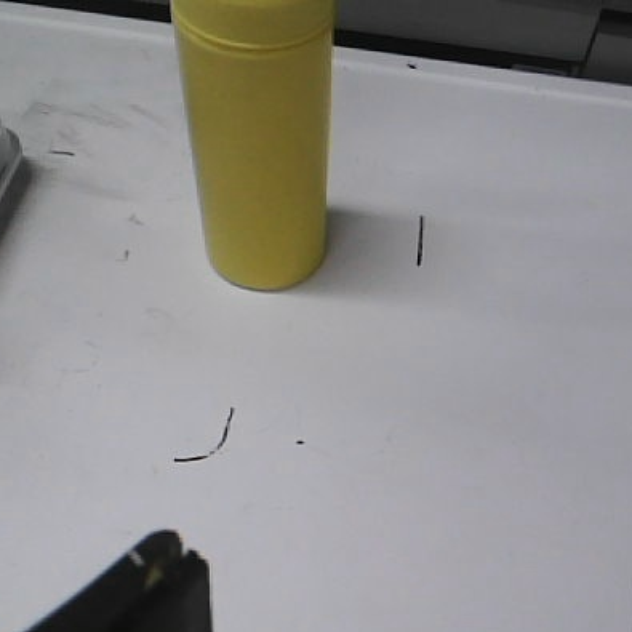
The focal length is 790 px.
Straight-line distance, gripper fingertips to the bottle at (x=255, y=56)? (Unit: inches) Leave out the unit.
9.4
